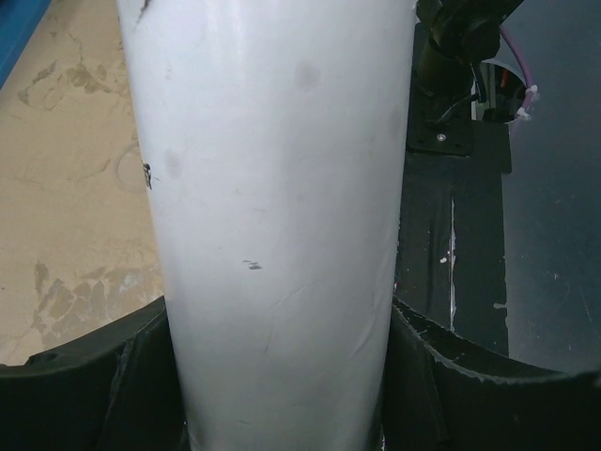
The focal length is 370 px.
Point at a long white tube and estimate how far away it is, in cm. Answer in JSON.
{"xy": [269, 102], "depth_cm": 6.1}
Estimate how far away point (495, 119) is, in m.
0.416
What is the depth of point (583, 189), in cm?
37.7
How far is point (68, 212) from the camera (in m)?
0.384
